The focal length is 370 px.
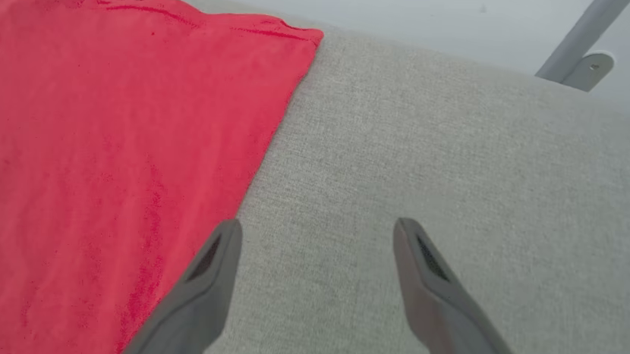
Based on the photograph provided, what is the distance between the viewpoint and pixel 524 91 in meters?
0.33

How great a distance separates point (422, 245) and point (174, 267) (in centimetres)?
16.9

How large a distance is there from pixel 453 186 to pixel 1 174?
0.32 meters

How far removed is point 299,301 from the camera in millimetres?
223

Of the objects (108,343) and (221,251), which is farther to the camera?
(108,343)

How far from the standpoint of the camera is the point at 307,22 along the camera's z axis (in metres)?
0.35

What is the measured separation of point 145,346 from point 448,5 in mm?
481

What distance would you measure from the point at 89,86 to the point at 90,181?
0.09m

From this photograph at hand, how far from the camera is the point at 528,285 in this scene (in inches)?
9.63

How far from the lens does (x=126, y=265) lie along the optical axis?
22.3 cm

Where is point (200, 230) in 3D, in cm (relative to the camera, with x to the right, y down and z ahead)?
(-7.1, 3.4, 23.2)

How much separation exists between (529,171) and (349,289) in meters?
0.17

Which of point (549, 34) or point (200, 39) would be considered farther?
point (549, 34)

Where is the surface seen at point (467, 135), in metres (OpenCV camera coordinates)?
(0.119, -0.032, 0.296)

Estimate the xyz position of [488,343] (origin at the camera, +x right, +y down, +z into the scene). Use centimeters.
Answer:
(3.2, 3.1, 7.0)

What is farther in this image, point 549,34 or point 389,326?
point 549,34

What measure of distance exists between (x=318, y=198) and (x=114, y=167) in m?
0.14

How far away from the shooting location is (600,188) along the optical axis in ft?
0.95

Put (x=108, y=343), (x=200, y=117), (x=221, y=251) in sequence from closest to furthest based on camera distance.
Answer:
1. (x=221, y=251)
2. (x=108, y=343)
3. (x=200, y=117)

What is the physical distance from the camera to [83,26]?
0.32 metres

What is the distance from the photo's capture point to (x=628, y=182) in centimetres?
29.6

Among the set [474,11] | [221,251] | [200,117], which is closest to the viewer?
[221,251]

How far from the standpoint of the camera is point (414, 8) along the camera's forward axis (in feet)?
1.49
